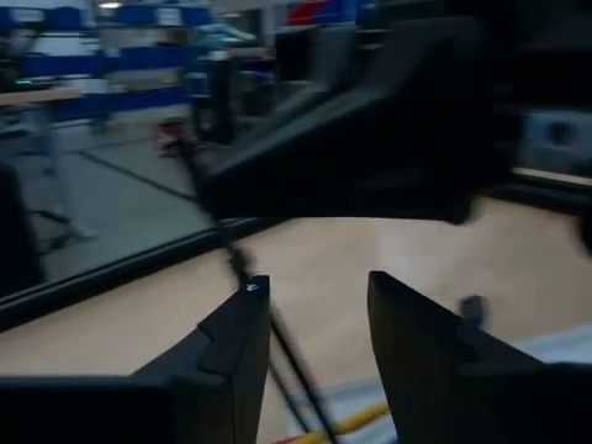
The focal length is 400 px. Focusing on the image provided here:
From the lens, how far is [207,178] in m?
0.116

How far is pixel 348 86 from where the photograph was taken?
0.378 feet

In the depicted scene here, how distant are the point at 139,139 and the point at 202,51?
39.19 inches

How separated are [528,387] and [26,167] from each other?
9.400ft

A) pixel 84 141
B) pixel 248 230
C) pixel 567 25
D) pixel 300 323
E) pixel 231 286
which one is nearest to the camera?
pixel 567 25

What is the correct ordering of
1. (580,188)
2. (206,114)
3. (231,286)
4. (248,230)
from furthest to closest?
(206,114), (580,188), (248,230), (231,286)

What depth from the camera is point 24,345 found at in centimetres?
28.6

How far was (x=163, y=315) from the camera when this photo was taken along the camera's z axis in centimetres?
32.1

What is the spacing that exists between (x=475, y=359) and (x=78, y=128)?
3755 mm

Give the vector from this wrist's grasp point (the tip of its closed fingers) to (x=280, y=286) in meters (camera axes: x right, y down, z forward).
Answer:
(-0.020, 0.038, 0.250)

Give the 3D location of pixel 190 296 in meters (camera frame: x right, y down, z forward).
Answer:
(-0.093, 0.065, 0.346)

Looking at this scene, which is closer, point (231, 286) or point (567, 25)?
point (567, 25)

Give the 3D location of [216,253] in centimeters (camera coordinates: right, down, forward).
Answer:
(-8.5, 3.3, 42.1)

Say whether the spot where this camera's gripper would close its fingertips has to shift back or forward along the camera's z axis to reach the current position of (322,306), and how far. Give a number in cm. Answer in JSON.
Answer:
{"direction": "forward", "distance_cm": 22.0}

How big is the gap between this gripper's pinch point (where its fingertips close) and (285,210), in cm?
2.7

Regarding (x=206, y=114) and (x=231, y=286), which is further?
(x=206, y=114)

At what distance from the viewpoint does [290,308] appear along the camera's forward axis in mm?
327

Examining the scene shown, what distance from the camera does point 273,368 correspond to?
0.265 m

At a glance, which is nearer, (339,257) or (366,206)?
(366,206)

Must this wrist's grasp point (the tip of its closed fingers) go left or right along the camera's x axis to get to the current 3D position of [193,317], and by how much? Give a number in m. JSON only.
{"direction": "left", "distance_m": 0.088}

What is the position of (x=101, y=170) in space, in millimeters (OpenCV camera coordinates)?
(-1685, -443, 3382)

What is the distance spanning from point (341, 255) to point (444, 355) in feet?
1.140

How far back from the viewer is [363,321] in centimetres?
31.2

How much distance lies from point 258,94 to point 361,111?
12.645ft

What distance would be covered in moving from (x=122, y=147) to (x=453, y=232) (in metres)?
3.604

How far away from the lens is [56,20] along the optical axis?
2.897 metres

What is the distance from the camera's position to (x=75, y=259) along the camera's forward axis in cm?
193.9
